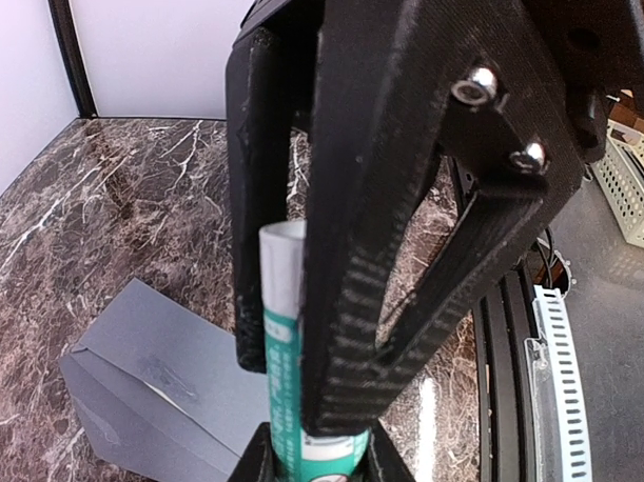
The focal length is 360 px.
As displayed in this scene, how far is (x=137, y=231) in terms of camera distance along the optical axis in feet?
1.305

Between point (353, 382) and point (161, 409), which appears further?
point (161, 409)

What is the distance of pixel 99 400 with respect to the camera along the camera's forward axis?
0.257 metres

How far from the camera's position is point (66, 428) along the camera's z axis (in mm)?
237

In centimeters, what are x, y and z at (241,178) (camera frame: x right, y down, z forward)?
(-1.6, -1.3, 7.2)

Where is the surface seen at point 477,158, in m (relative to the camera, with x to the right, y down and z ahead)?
(0.030, -0.016, 0.064)

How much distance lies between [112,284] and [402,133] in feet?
1.280

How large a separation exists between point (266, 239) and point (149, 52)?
2.267 feet

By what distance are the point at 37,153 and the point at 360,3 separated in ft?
2.479

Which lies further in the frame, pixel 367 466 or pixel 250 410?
pixel 250 410

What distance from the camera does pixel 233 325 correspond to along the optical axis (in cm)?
32.8

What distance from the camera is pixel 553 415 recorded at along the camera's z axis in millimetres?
270

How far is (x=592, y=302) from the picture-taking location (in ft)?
1.176

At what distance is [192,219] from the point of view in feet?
1.365

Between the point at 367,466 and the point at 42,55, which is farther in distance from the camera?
the point at 42,55

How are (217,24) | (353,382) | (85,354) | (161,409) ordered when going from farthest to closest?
1. (217,24)
2. (85,354)
3. (161,409)
4. (353,382)

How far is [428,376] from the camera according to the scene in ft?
0.995

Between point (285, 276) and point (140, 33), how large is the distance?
2.284ft

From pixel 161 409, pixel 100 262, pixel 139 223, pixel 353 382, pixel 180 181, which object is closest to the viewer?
pixel 353 382

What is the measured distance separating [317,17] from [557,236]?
1.620 ft

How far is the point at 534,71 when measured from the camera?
4.8 centimetres

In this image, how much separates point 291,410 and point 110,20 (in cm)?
74.9

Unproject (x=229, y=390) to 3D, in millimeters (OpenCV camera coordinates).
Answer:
(-78, 127, 281)
